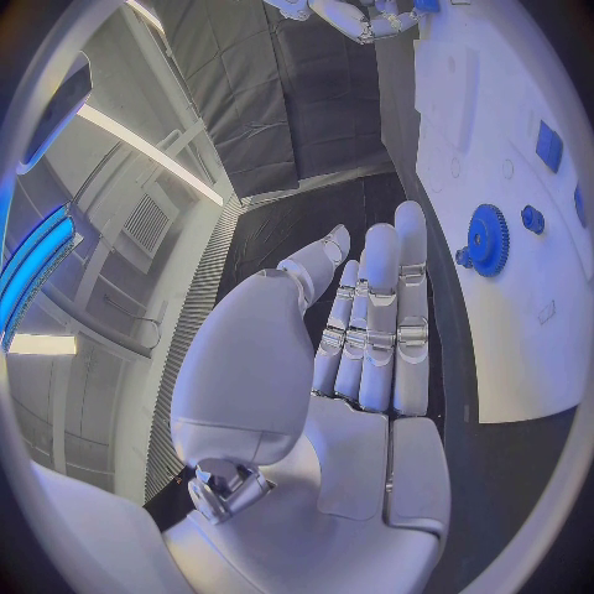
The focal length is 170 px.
Relative to the camera, the point at 438,256 sits at a depth of 25cm.
Checking the point at 223,258 against the point at 345,141, the farther from the camera turns out to be the point at 223,258.
The camera sees the point at 236,142 at a depth of 100cm.
Relative to the camera, the point at 199,260 sits at a depth of 164cm.
